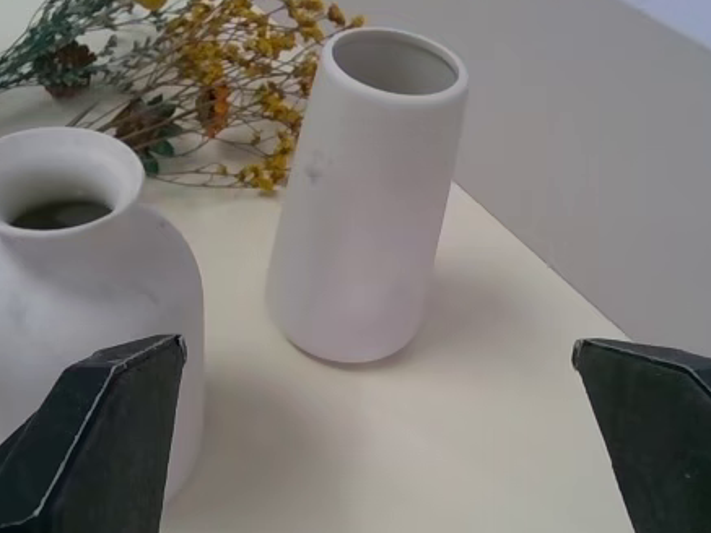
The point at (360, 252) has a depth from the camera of 279mm.
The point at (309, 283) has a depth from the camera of 295mm.
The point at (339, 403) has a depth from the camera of 302mm.
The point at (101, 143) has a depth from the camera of 186mm.
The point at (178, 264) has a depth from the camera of 195mm.
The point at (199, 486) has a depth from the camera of 256mm.
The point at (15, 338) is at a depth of 172mm.
